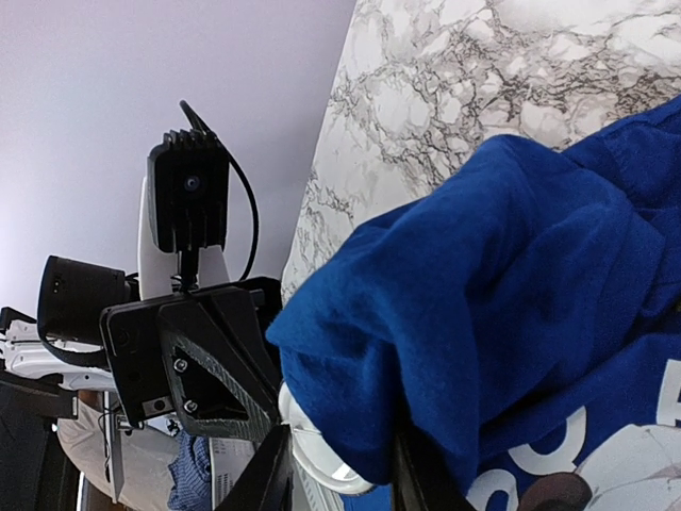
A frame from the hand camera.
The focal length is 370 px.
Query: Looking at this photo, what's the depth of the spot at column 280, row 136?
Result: approximately 578 mm
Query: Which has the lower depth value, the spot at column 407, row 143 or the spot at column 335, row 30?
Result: the spot at column 407, row 143
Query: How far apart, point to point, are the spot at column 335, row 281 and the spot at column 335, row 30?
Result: approximately 583 mm
